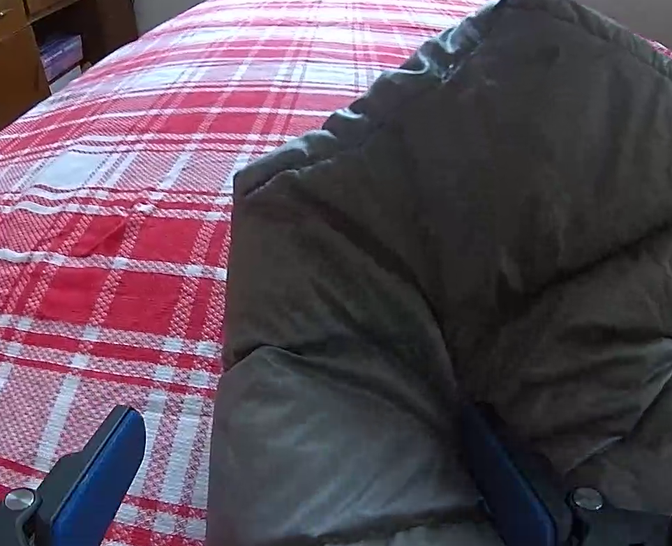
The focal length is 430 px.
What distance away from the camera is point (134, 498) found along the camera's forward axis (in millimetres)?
120

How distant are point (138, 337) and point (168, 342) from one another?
0.014m

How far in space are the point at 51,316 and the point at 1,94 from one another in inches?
56.96

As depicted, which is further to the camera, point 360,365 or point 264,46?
point 264,46

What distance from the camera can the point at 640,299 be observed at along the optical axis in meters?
0.082

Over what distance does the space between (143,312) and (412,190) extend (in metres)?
0.130

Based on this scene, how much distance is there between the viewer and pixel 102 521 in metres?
0.074

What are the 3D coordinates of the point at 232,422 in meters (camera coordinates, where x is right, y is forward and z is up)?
(-0.026, 0.101, -0.037)

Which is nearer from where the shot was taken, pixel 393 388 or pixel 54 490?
pixel 54 490

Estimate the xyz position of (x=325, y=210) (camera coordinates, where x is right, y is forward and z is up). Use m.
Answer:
(-0.003, 0.114, 0.017)

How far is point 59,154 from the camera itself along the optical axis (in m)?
0.273

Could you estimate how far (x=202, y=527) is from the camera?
0.117m

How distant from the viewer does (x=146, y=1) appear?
5.614 ft

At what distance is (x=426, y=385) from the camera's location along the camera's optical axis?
0.109 m

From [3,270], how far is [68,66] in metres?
1.716

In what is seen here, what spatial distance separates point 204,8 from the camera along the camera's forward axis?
68.0 centimetres
